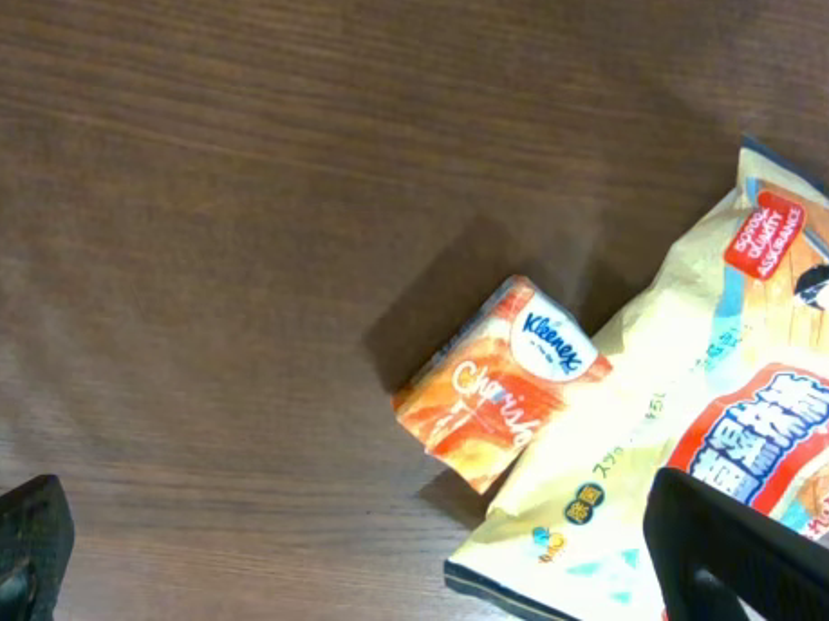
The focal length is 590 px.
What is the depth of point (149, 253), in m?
0.241
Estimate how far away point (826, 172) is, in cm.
24.8
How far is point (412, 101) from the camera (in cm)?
23.4
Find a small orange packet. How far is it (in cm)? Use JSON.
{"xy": [475, 405], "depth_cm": 22.8}
